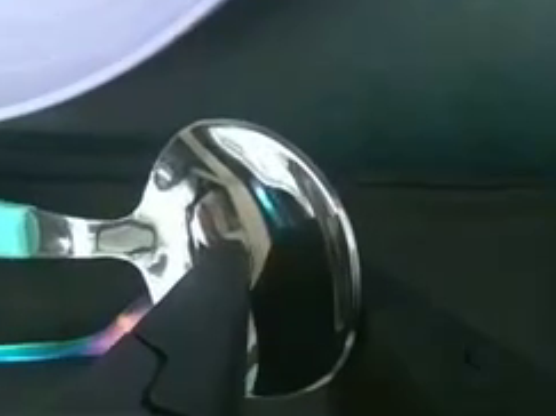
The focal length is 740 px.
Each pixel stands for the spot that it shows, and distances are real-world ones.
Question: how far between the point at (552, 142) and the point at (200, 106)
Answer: Best guess: 8.4 centimeters.

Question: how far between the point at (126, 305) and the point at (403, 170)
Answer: Best guess: 7.9 centimeters.

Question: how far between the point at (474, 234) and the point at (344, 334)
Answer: Best guess: 8.6 centimeters.

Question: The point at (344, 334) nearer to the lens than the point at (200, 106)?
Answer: Yes

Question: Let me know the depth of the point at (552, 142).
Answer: About 16.7 centimeters from the camera.

